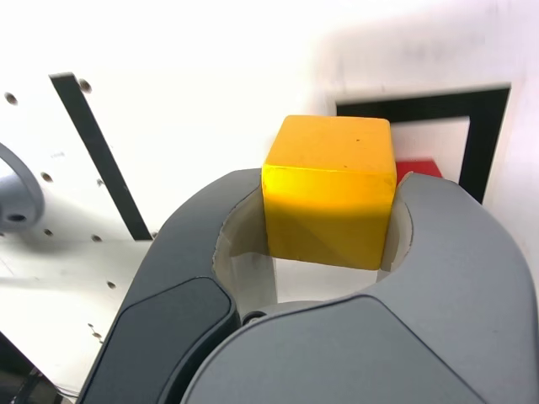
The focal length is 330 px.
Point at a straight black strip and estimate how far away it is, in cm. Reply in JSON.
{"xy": [66, 84], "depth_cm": 22.6}
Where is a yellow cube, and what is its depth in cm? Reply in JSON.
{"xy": [330, 176], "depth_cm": 9.7}
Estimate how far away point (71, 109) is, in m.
0.236
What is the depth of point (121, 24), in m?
0.197
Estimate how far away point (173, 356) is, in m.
0.060
